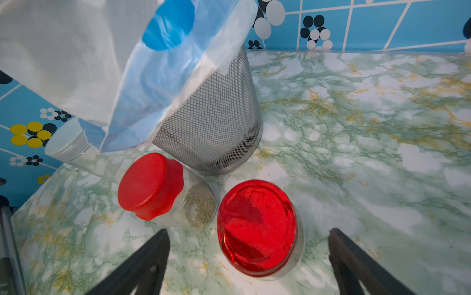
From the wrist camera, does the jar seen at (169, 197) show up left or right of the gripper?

left

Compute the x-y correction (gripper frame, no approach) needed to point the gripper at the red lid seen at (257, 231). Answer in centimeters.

The gripper should go 0.9 cm to the right and 2.4 cm down.

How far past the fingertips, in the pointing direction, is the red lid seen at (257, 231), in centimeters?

About 2.2 cm, forward only.

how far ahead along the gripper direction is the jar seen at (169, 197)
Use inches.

3.1 in ahead.

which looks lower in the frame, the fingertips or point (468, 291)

Point (468, 291) is lower in the frame.

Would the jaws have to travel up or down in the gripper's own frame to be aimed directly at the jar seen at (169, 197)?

In the gripper's frame, pointing straight at the jar seen at (169, 197) requires the gripper to move down.

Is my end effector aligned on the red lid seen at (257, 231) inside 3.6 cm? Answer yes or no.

yes

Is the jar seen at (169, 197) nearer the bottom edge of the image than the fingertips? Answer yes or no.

No.

